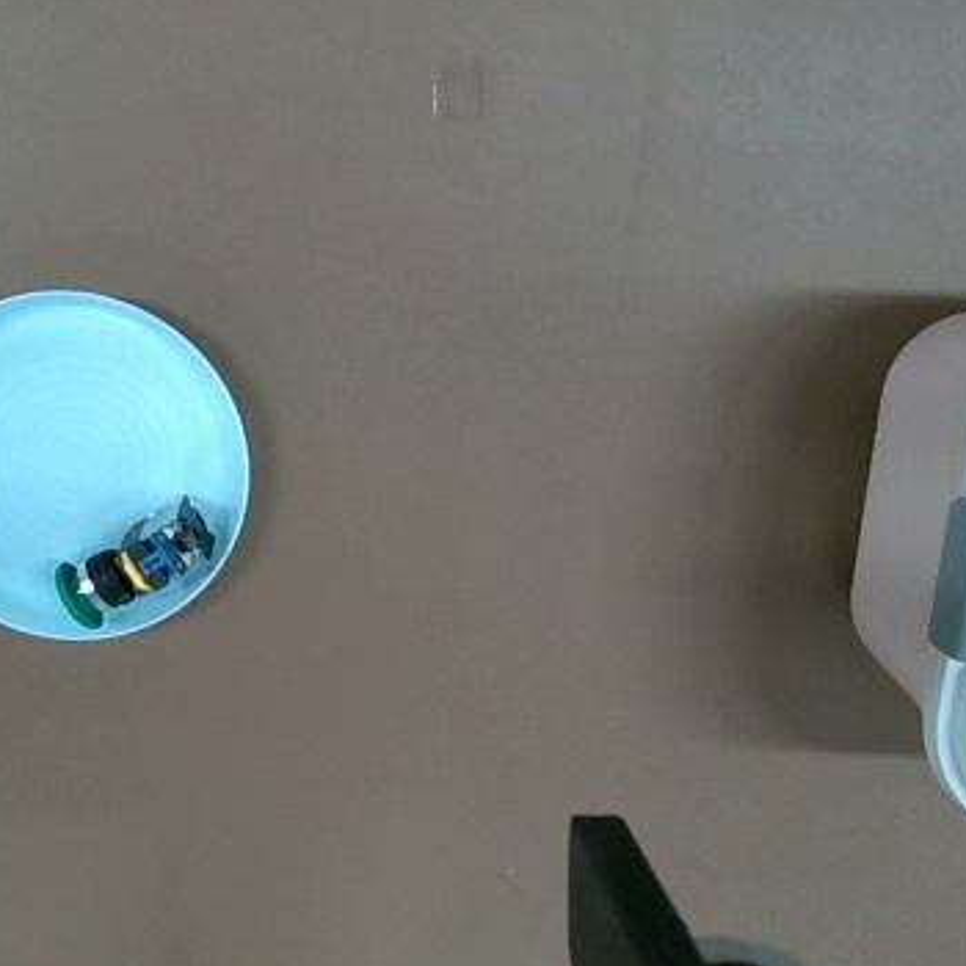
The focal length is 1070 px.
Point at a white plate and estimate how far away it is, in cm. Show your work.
Pixel: (59, 412)
Opposite edges: (70, 293), (70, 638)
Span in pixels = 638 − 293 = 345 px
Actual span ≈ 18.1 cm
Distance = focal length × actual span ÷ span in pixels = 1070 × 18.1 ÷ 345 = 56.1 cm
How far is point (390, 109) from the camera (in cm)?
52.5
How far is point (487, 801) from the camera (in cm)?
60.2
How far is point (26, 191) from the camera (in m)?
0.535
